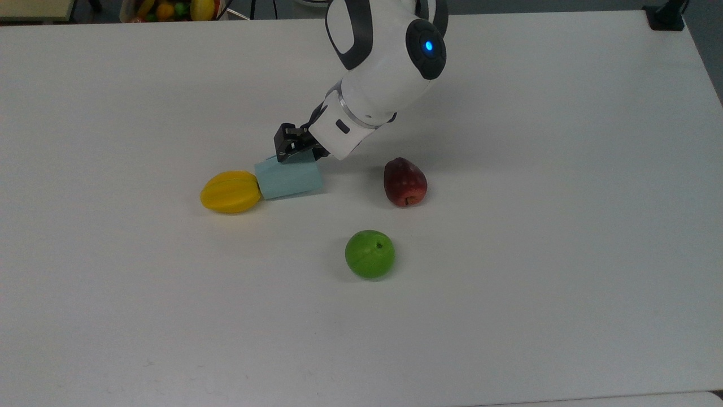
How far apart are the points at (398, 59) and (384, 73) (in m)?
0.03
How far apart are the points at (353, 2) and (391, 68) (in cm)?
9.9
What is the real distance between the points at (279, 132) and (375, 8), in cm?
25.6
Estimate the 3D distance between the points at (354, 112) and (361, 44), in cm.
9.2
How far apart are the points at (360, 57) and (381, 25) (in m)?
0.05
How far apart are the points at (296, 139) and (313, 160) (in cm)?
8.9
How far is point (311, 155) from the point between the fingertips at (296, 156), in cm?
3.0
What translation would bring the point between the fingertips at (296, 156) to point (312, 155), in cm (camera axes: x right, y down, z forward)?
2.7, -0.3, 1.4
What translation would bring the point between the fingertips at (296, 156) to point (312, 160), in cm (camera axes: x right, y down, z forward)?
2.7, 0.5, 1.4
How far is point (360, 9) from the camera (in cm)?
62.0
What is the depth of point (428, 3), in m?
0.68
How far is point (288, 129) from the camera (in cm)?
76.5
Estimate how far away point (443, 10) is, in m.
0.69
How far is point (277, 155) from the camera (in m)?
0.84
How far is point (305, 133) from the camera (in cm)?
77.2
